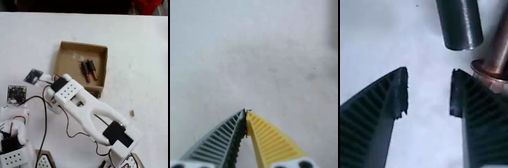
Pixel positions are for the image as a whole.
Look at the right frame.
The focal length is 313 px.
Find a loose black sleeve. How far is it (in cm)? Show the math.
Pixel: (456, 8)
Edge pixels: (438, 11), (477, 5)
Size in pixels = √((477 − 438)² + (11 − 5)²) = 39 px
Physical size ≈ 1.7 cm
Depth = focal length × physical size / size in pixels = 313 × 1.7 / 39 = 13.6 cm
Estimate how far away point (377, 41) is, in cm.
15.0
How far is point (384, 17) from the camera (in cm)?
14.6
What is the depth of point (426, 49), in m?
0.15
